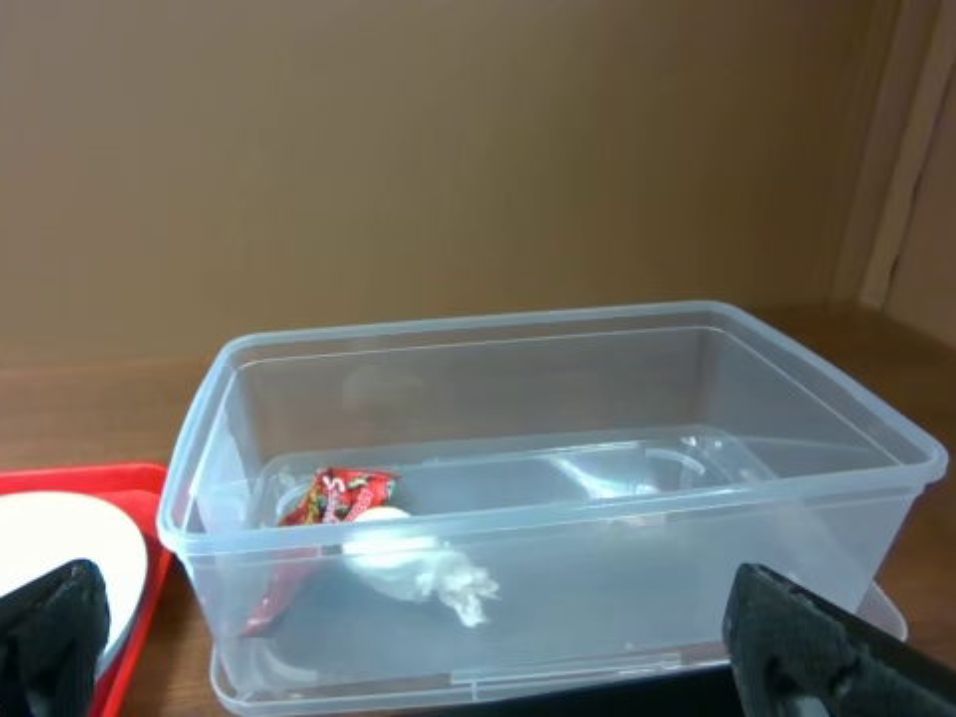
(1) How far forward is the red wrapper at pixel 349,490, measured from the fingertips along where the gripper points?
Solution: Approx. 25 cm.
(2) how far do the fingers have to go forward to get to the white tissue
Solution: Approx. 12 cm.
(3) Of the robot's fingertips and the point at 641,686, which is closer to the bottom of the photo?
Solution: The point at 641,686.
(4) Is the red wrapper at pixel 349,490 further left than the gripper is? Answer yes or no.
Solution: Yes.
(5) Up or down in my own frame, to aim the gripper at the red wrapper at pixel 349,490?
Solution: Down.
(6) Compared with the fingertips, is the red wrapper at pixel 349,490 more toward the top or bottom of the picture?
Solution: Top.
